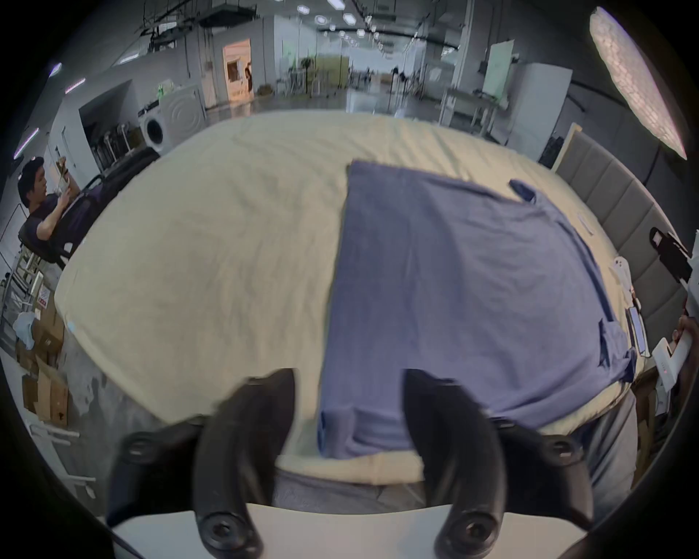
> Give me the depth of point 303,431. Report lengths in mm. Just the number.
145
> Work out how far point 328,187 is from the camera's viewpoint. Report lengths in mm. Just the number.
329
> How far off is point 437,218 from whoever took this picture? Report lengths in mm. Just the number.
297
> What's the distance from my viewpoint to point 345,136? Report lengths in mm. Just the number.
495
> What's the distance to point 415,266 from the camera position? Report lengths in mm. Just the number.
242
